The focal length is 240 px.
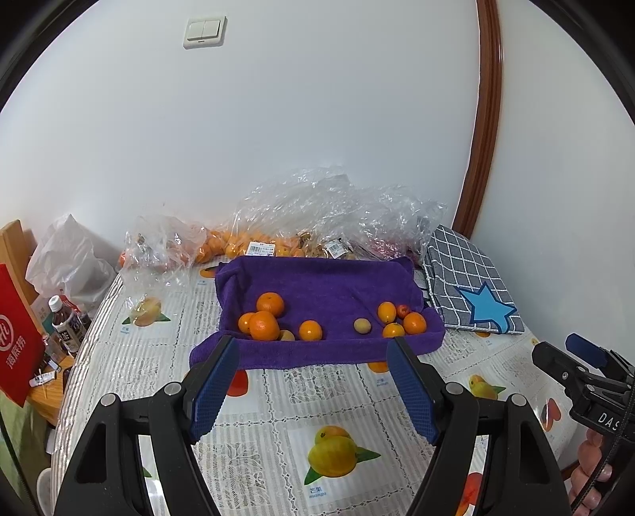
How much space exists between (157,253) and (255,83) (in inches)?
16.23

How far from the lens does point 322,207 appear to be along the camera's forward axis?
54.6cm

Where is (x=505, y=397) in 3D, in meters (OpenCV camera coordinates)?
(0.304, 0.193, 0.259)

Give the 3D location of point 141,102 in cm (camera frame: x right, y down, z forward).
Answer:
(-39.0, -39.2, 34.1)

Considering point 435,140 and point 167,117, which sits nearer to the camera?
point 167,117

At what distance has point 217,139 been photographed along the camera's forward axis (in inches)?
17.76

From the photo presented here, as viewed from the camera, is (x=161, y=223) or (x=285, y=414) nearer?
(x=285, y=414)

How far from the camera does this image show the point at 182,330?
322 millimetres

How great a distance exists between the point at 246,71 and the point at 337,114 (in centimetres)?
23.7

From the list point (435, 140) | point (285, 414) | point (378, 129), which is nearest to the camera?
point (285, 414)

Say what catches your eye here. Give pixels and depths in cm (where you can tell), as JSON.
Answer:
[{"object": "purple towel", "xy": [318, 285], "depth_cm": 45.3}, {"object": "table", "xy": [278, 397], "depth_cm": 26.4}, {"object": "crumpled clear bags", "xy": [302, 214]}, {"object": "biggest orange", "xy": [264, 326], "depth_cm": 30.5}]

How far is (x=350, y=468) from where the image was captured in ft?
0.634

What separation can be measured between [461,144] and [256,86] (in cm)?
61.3

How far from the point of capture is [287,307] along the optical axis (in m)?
0.393

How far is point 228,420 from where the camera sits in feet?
0.739

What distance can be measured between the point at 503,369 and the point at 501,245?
0.445 metres

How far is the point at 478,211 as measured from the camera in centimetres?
65.5

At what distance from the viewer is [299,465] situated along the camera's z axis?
19.3cm
